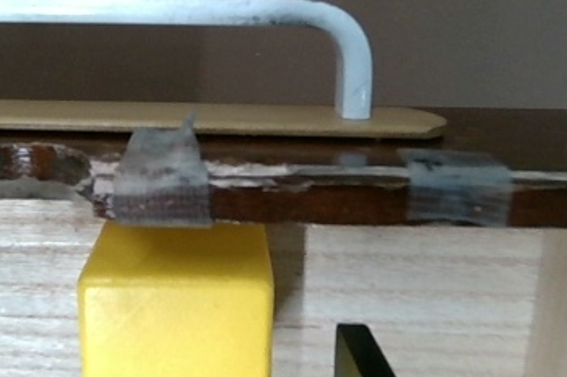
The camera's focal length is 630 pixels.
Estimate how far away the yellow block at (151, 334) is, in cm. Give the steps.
Real size ≈ 4.8 cm
Edge pixels: (81, 333), (269, 336)
Size in pixels = √((269 - 81)² + (336 - 333)²) = 188 px
Depth = focal length × real size / size in pixels = 630 × 4.8 / 188 = 16.1 cm
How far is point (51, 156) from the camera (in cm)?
14.4
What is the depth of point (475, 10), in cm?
29.6
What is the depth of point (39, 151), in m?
0.14
